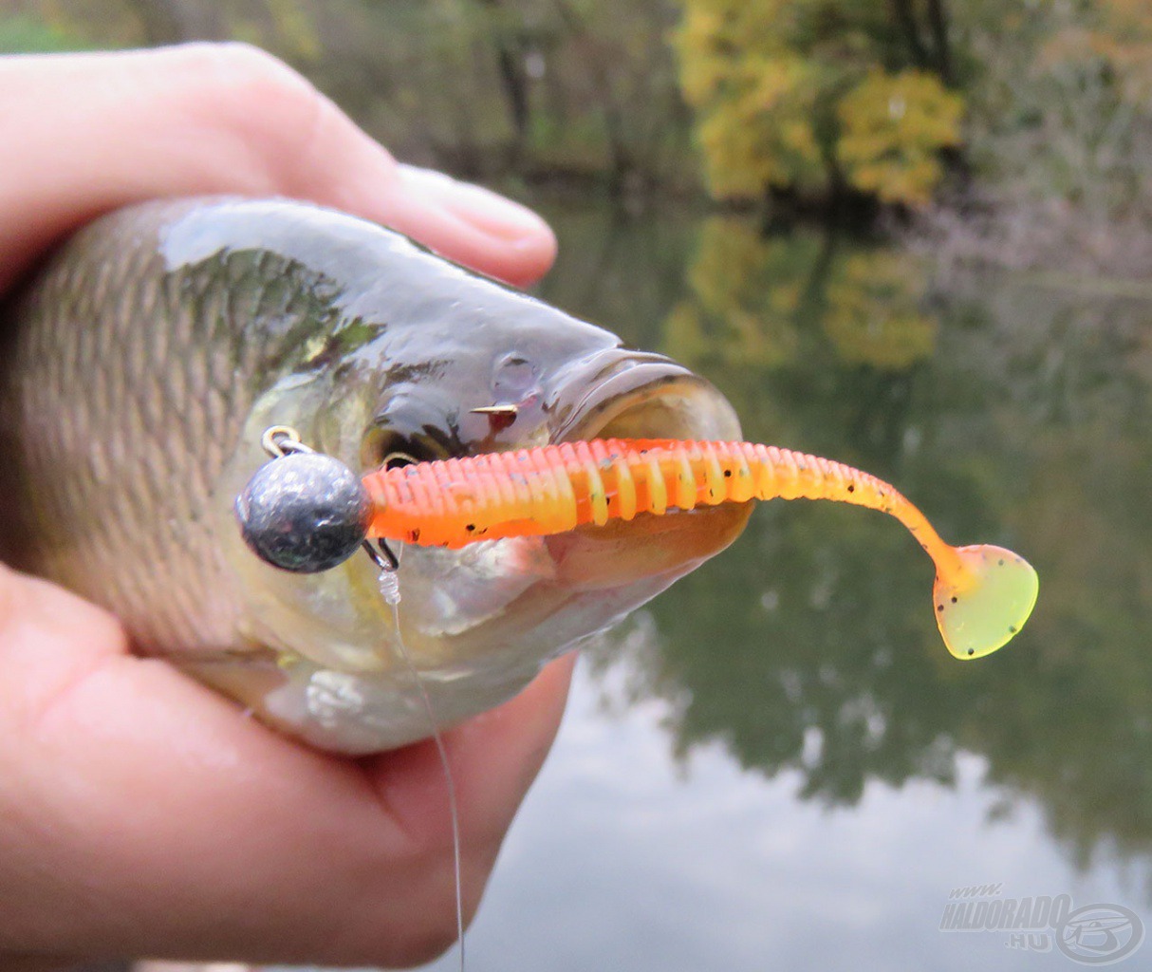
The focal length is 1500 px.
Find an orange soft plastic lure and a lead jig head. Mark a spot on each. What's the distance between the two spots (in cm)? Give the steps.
Orange soft plastic lure: pixel (678, 486), depth ≈ 11.7 cm
Lead jig head: pixel (303, 512), depth ≈ 11.4 cm
Difference across the image ≈ 2.9 cm
Depth difference = 11.7 - 11.4 = 0.3 cm
Straight-line distance = √(difference across the image² + depth difference²) = √(2.9² + 0.3²) = 2.9 cm
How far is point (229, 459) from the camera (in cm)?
15.6
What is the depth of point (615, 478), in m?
0.115
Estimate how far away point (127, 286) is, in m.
0.173
